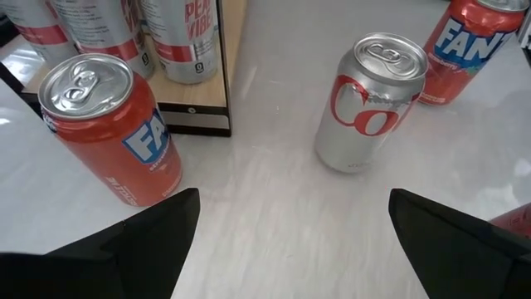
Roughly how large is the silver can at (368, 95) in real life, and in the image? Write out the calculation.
Physical span ≈ 12.9 cm
Edge pixels: (322, 160), (408, 39)
Apparent span = sqrt((408 - 322)^2 + (160 - 39)^2) = 148 px
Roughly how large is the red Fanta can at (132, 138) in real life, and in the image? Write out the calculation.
Physical span ≈ 12.3 cm
Edge pixels: (57, 65), (178, 183)
Apparent span = sqrt((178 - 57)^2 + (183 - 65)^2) = 169 px
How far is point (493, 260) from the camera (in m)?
0.062
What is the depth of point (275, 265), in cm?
22.7
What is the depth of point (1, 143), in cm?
27.4
